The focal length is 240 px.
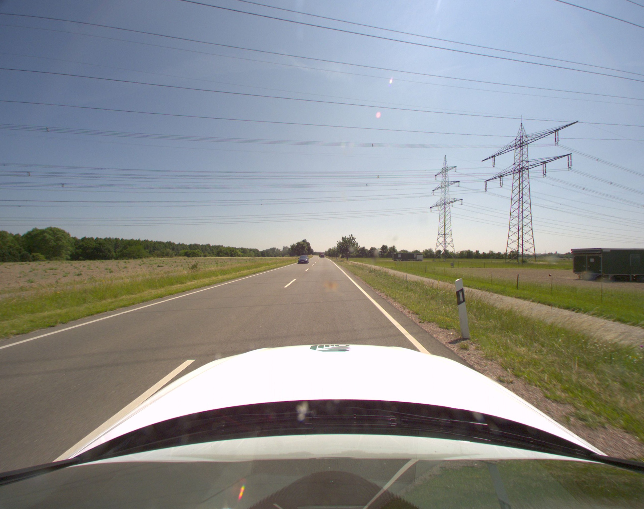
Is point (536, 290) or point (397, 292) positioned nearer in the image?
point (397, 292)

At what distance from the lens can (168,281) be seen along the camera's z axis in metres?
12.3

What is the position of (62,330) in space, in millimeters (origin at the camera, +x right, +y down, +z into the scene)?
(-5547, 1613, 5064)

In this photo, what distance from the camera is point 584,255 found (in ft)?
89.3

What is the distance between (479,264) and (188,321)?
179ft

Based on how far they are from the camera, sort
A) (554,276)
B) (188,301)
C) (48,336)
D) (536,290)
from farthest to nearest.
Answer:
(554,276) → (536,290) → (188,301) → (48,336)

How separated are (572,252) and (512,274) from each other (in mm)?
6348

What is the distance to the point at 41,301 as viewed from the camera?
7527mm

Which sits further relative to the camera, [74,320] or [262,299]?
[262,299]

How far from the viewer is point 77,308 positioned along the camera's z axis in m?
7.18

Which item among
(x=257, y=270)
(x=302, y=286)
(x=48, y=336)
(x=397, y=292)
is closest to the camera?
(x=48, y=336)

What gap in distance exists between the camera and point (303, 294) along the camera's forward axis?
30.4 ft

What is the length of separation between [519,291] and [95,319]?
21.2m

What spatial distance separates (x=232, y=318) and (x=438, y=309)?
5458 mm

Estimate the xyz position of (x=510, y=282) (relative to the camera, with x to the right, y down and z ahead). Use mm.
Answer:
(15811, 2533, 20677)

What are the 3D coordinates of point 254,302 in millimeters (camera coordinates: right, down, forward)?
(-2380, 1594, 7931)

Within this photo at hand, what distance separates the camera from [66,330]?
5.10 meters

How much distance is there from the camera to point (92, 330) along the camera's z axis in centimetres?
511

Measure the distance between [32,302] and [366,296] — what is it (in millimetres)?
10112

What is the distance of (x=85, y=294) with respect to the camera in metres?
8.35

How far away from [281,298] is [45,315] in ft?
20.1

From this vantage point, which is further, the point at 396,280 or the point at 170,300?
the point at 396,280

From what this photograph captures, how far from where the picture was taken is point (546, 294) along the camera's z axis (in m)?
14.8
